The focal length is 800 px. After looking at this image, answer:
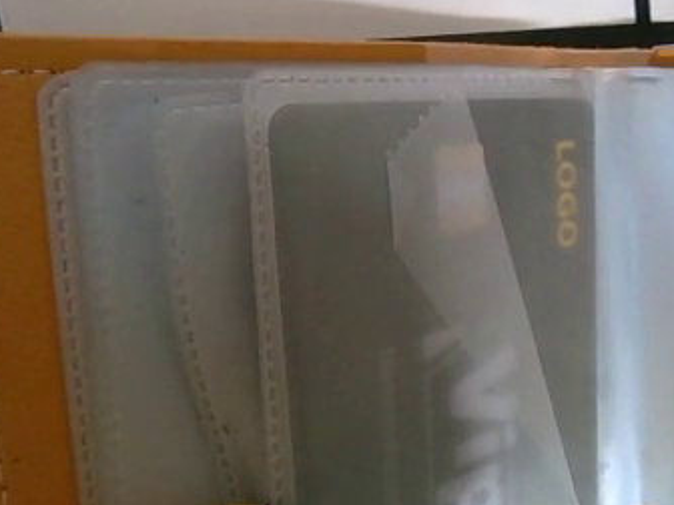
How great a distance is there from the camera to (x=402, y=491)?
0.098m

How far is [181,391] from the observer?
0.090 m

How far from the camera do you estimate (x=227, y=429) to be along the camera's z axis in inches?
3.61

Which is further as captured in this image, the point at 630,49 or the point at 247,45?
the point at 630,49

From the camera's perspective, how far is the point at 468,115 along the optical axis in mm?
99

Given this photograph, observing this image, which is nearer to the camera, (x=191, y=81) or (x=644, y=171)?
(x=191, y=81)

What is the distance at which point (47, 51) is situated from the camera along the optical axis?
0.084m

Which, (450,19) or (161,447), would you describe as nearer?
(161,447)

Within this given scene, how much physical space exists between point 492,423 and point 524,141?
38mm

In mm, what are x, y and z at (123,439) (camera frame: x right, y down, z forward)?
(-23, 20, 88)

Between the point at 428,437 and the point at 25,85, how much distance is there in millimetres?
61

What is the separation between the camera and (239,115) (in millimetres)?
88

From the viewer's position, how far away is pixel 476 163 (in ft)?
0.329

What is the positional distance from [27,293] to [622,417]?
89 millimetres

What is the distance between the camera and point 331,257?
91mm

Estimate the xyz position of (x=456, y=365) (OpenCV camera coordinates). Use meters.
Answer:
(0.015, 0.014, 0.100)

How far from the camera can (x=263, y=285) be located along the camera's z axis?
89 millimetres

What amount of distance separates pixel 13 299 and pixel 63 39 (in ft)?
0.090

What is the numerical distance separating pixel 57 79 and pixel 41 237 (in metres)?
0.016

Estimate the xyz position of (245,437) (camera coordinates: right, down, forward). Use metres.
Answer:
(-0.010, 0.021, 0.092)
